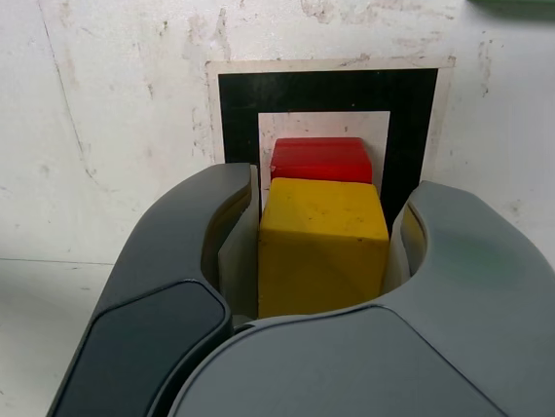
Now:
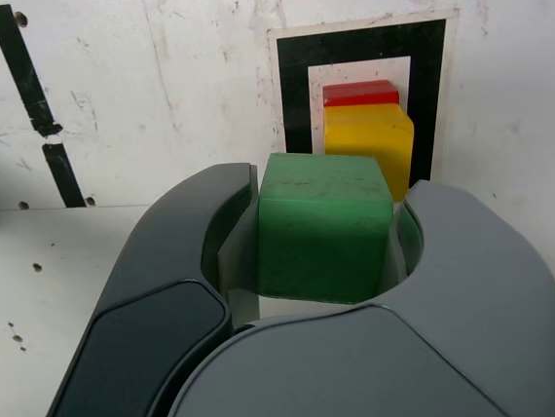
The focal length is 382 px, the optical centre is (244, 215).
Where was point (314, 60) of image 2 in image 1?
[267, 106]
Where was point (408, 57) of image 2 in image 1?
[387, 113]
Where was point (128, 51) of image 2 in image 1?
[23, 72]
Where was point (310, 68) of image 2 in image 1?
[261, 115]
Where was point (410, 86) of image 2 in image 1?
[388, 147]
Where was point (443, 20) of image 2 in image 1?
[434, 70]
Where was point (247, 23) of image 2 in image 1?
[180, 51]
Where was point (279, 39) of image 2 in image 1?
[222, 75]
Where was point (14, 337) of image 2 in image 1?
out of view
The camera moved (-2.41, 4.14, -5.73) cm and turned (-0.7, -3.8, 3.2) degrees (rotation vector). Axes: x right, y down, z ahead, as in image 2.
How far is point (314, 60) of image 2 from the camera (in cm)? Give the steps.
Same point in image 1: (267, 106)
Lens distortion: small
Corrected for the turn = (267, 106) rotated by (0.7, 3.8, -3.2) degrees = (286, 98)
Parallax in y = 98 - 60 = 38 px
Pixels from centre = 98 - 215 = -117 px
Depth = (focal length × move down - pixels from centre × move ahead) / parallax = (382 × 4.14 - (-117) × (-5.73)) / 38 = (1581.48 - 670.41) / 38 = 911.07 / 38 = 24.0 cm
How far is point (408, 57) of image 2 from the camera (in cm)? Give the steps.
Same point in image 1: (387, 113)
Lens distortion: small
Corrected for the turn = (387, 113) rotated by (0.7, 3.8, -3.2) degrees = (411, 96)
Parallax in y = 96 - 57 = 39 px
Pixels from centre = 96 - 215 = -119 px
Depth = (focal length × move down - pixels from centre × move ahead) / parallax = (382 × 4.14 - (-119) × (-5.73)) / 39 = (1581.48 - 681.87) / 39 = 899.61 / 39 = 23.1 cm
